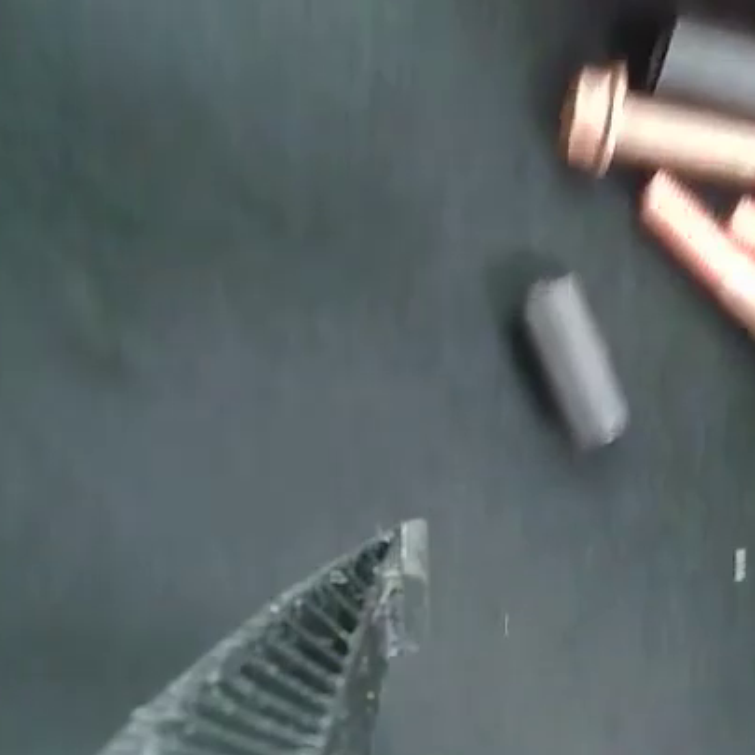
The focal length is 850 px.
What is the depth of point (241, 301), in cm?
19.2
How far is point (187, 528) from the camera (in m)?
0.203
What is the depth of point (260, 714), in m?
0.090
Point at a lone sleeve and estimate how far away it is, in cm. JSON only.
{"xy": [575, 360], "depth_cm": 19.0}
